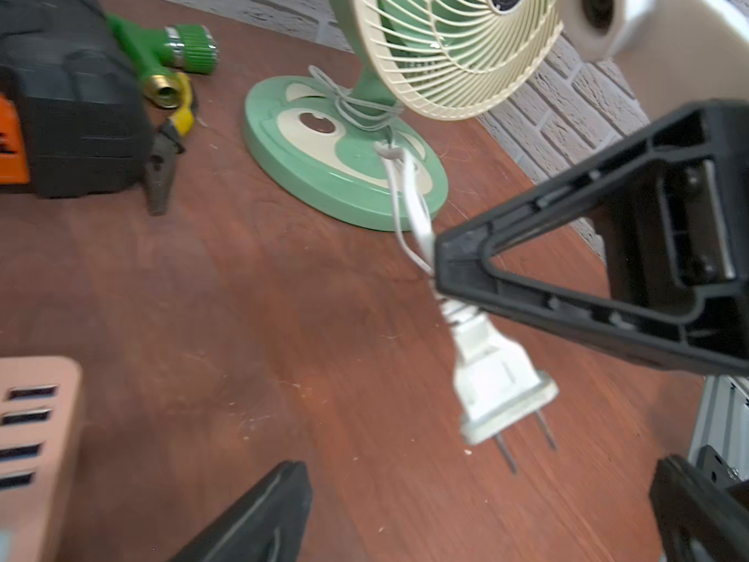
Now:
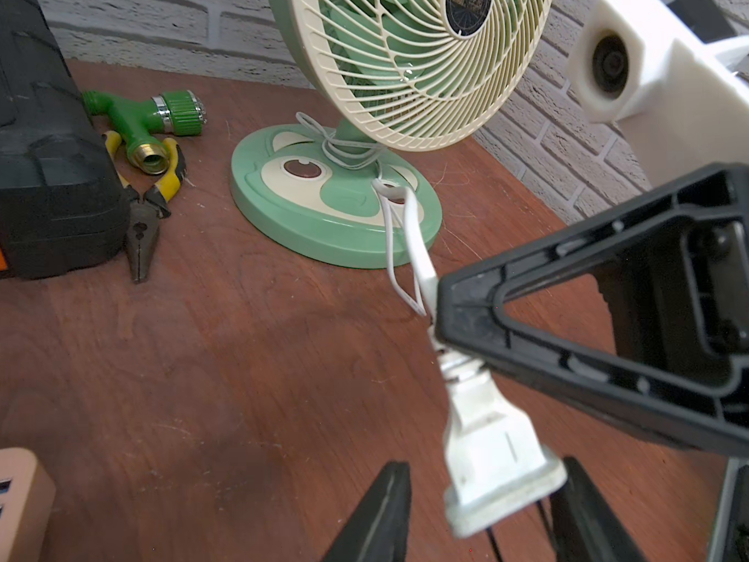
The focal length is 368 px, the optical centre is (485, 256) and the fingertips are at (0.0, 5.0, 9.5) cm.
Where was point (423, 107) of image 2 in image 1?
[452, 76]
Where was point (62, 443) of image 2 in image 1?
[90, 361]
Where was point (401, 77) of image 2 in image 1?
[435, 42]
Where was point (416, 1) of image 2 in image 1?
out of view
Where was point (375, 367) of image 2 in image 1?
[386, 324]
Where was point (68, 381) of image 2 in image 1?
[91, 303]
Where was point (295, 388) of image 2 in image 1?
[311, 335]
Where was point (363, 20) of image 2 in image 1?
out of view
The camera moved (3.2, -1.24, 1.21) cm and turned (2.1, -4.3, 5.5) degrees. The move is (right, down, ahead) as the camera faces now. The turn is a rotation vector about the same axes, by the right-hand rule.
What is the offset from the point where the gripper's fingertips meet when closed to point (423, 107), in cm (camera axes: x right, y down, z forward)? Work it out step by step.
Same point in image 1: (452, 76)
Lens distortion: small
With the camera's turn undone = (452, 76) rotated by (-2.1, 4.3, -5.5) degrees = (464, 96)
Shift in x = 464 - 423 = 41 px
Pixels from centre = 464 - 485 = -21 px
Depth = (focal length · move right - pixels from centre · move ahead) / shift = (368 · 3.2 - (-21) · 1.21) / 41 = (1177.6 - (-25.41)) / 41 = 1203.01 / 41 = 29.3 cm
Right of the camera ≈ -5.0 cm
Down from the camera ≈ -11.1 cm
From the fingertips = (right, down, depth) - fingertips = (-5.0, -11.1, 29.3) - (0.0, 5.0, 9.5) = (-5.0, -16.1, 19.8) cm
Between the fingers? no
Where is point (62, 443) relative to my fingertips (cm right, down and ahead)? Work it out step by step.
Same point in image 1: (90, 361)
Lens distortion: small
With the camera's turn undone = (90, 361) rotated by (-2.1, 4.3, -5.5) degrees = (152, 402)
Shift in x = 152 - 62 = 90 px
Pixels from centre = 152 - 485 = -333 px
Depth = (focal length · move right - pixels from centre · move ahead) / shift = (368 · 3.2 - (-333) · 1.21) / 90 = (1177.6 - (-402.93)) / 90 = 1580.53 / 90 = 17.6 cm
Right of the camera ≈ -20.4 cm
Down from the camera ≈ 8.4 cm
From the fingertips = (right, down, depth) - fingertips = (-20.4, 8.4, 17.6) - (0.0, 5.0, 9.5) = (-20.4, 3.4, 8.1) cm
Between the fingers? no
